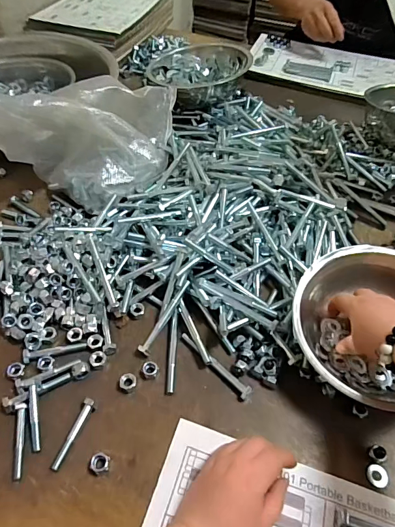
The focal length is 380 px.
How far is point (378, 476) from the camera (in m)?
0.38
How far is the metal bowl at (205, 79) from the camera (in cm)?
80.3
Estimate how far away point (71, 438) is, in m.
0.38
